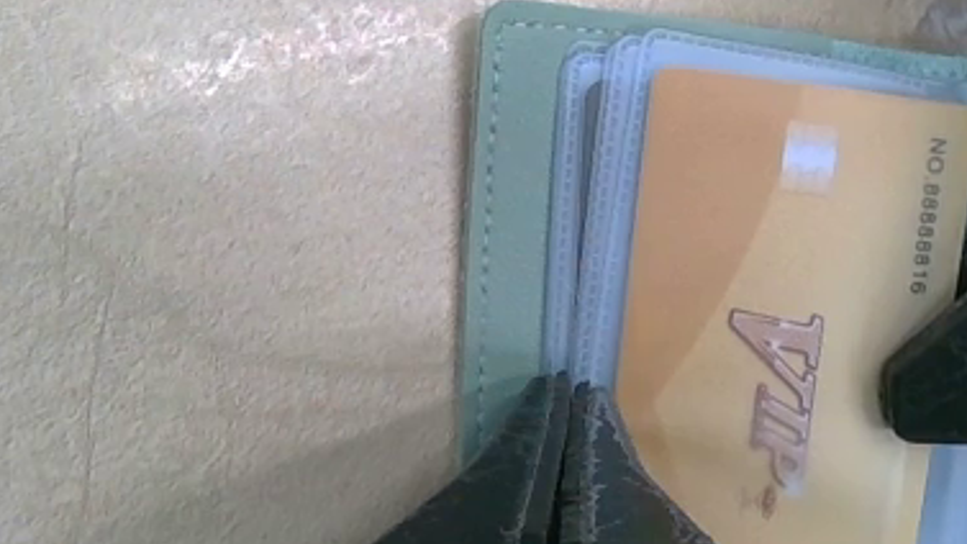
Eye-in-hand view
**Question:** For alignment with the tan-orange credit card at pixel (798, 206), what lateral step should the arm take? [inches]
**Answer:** That's 1.4 in right.

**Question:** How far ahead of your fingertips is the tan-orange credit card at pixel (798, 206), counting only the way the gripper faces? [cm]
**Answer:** Close to 2.3 cm.

